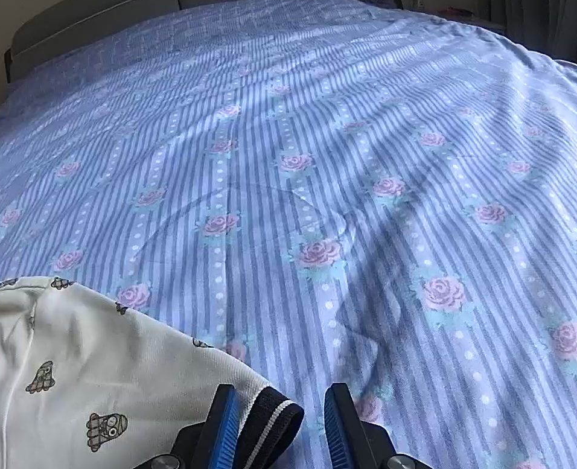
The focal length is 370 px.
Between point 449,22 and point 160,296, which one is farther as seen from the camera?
point 449,22

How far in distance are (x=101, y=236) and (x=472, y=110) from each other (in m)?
0.322

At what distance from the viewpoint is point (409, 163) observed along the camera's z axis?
0.240 m

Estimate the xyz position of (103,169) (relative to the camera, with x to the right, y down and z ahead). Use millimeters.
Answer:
(-164, -63, 302)

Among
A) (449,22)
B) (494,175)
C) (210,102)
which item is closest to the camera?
(494,175)

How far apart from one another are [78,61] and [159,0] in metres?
0.522

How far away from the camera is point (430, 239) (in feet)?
0.596

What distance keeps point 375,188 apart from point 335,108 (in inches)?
4.94

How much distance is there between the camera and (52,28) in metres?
1.333

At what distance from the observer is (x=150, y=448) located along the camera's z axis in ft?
0.393

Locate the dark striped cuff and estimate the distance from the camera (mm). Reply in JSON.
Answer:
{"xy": [276, 420], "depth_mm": 115}

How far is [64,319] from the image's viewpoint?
0.171 metres

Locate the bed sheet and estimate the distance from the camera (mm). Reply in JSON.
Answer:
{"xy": [396, 181], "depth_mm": 227}

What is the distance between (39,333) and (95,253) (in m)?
0.065

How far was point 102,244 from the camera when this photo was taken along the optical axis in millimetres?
218

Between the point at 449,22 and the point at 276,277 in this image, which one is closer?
the point at 276,277

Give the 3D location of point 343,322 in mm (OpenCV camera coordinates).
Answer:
(24, 38, 156)

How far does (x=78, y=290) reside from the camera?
187mm

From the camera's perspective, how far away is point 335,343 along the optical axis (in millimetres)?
148
